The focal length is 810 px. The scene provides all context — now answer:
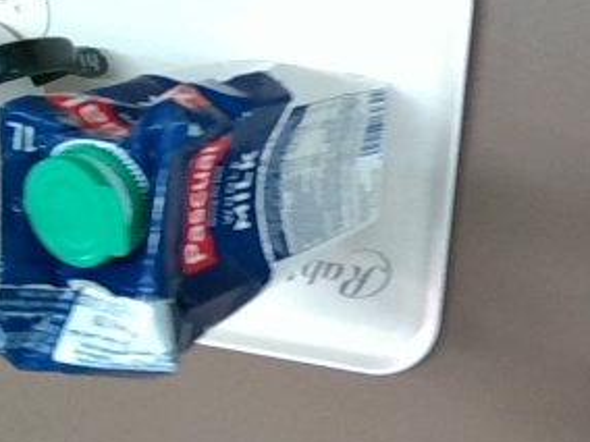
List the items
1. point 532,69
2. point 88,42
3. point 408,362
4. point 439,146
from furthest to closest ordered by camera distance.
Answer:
point 88,42
point 408,362
point 439,146
point 532,69

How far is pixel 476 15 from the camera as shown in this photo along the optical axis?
0.36 metres

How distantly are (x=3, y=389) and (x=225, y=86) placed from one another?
0.32 meters

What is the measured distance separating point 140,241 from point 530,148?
0.694 feet

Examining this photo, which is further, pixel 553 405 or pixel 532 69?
pixel 553 405

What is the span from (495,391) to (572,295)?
0.07 meters

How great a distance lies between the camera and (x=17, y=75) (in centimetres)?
38.3

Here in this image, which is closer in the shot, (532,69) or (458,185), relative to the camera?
(532,69)

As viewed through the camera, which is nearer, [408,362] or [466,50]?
[466,50]

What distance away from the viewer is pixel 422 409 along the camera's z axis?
1.373 feet

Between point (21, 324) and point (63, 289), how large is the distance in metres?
0.02

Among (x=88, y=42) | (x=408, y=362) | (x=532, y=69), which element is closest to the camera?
(x=532, y=69)

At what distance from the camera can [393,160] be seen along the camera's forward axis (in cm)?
39.3

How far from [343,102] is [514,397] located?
177mm

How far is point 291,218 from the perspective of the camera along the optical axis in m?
0.32

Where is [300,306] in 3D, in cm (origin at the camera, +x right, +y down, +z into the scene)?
(0.4, 4.5, 42.9)

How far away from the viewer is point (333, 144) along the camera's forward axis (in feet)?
1.11

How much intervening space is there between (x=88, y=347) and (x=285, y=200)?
0.334 feet

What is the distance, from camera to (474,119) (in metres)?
0.37

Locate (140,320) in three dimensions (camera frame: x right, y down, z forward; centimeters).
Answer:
(-4.0, 2.7, 22.6)

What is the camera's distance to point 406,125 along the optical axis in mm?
386

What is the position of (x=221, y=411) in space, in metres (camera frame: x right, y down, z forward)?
(-0.039, 0.107, 0.462)

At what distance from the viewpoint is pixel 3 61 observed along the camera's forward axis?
1.251 feet
